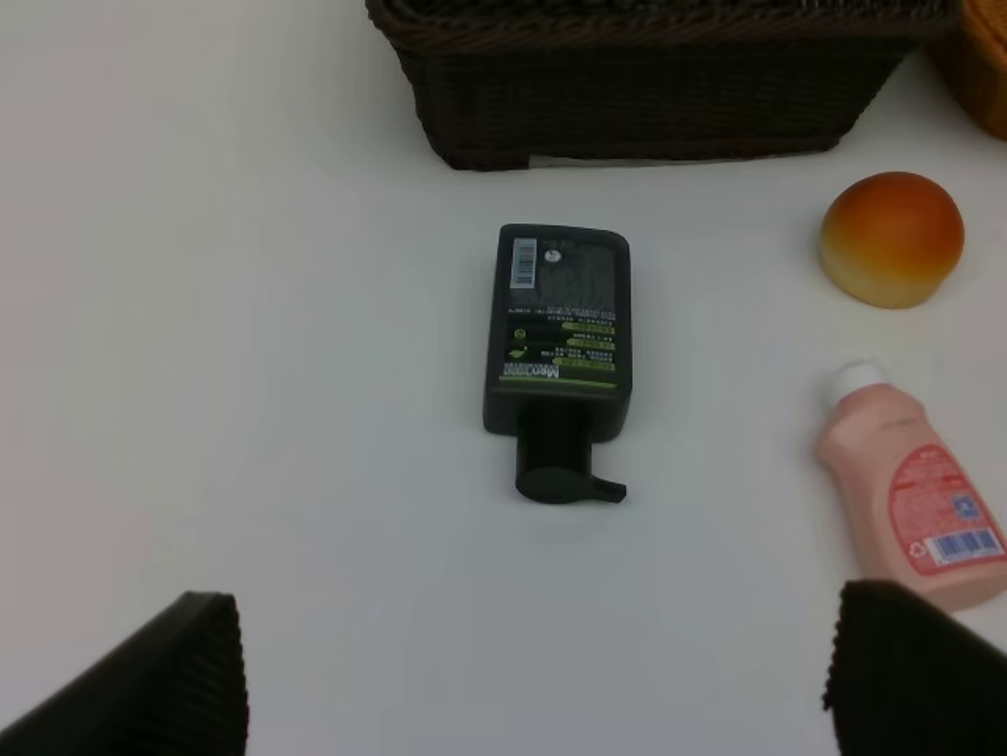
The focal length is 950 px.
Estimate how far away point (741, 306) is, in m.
0.484
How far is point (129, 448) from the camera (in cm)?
41.5
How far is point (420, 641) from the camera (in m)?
0.374
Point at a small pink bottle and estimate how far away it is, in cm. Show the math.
Location: (924, 528)
Opposite edges: (833, 384), (966, 607)
Size in the image = sqrt((966 - 833)^2 + (607 - 384)^2) = 260 px
True size: about 11.1 cm
Depth = focal length * true size / size in the image = 950 * 11.1 / 260 = 40.6 cm
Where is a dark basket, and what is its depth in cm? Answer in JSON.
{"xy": [520, 79], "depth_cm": 47.0}
